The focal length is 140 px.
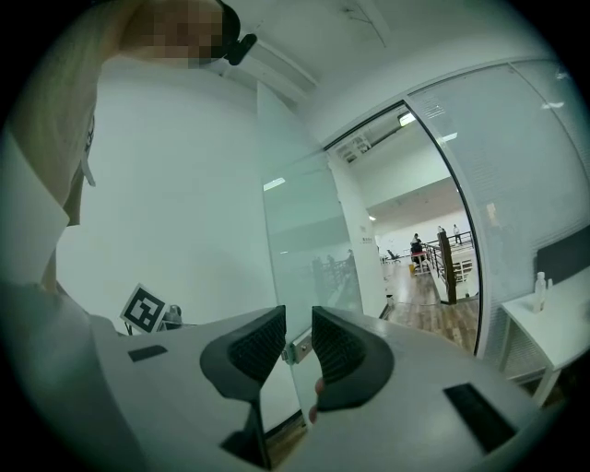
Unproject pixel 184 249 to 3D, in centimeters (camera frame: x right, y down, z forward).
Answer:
(-52.0, 5.4, 53.4)

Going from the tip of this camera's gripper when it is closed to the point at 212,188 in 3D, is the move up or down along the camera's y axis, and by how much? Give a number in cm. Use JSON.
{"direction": "up", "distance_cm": 33.2}

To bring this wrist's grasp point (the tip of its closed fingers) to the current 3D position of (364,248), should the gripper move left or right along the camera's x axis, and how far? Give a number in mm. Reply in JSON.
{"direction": "right", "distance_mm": 1047}

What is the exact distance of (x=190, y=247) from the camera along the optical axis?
1.816ft

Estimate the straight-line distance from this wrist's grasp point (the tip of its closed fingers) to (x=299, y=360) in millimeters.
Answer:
354

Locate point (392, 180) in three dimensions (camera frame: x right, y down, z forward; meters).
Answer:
(1.742, -1.058, 2.148)

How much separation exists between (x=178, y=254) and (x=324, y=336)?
2.283 ft

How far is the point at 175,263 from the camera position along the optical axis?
1.611 ft

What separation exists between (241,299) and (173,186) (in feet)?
2.243

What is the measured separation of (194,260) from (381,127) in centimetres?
327.1

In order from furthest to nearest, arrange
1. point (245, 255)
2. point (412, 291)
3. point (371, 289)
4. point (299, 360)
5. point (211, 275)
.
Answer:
point (412, 291)
point (371, 289)
point (245, 255)
point (211, 275)
point (299, 360)

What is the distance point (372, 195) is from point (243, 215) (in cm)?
252.3

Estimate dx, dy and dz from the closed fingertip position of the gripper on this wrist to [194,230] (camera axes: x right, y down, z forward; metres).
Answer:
(-0.497, -0.090, 0.475)

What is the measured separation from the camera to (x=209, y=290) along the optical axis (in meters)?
0.571

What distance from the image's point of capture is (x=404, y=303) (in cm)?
225.0

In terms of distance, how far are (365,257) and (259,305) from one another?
174.6 centimetres

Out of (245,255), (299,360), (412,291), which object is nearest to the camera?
(299,360)

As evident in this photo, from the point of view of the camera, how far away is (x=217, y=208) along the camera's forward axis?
0.688 meters

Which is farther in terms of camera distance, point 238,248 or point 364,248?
point 364,248

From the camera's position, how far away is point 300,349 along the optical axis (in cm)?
32.2

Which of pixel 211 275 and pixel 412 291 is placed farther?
pixel 412 291

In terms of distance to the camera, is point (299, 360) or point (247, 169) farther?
point (247, 169)

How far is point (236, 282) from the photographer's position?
679 millimetres

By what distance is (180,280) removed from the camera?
488 millimetres

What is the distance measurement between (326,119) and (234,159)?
100.2cm

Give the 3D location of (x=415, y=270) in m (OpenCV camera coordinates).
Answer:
(4.284, 1.199, 4.069)

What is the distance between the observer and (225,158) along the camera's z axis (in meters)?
0.778
